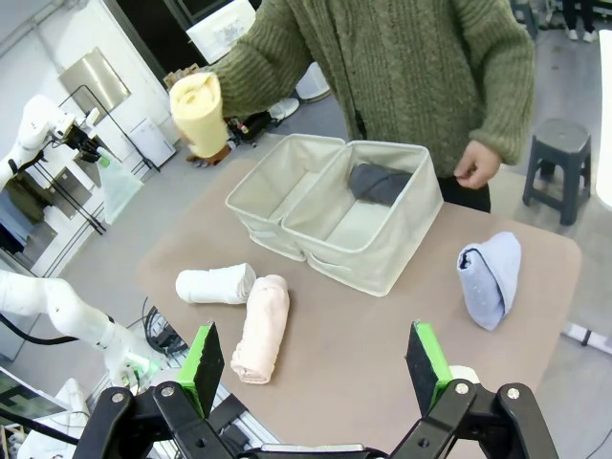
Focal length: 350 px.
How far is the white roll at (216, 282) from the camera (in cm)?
83.8
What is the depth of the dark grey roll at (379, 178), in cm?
81.4
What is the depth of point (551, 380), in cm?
107.8
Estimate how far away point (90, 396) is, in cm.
103.7
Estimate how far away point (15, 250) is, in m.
2.98
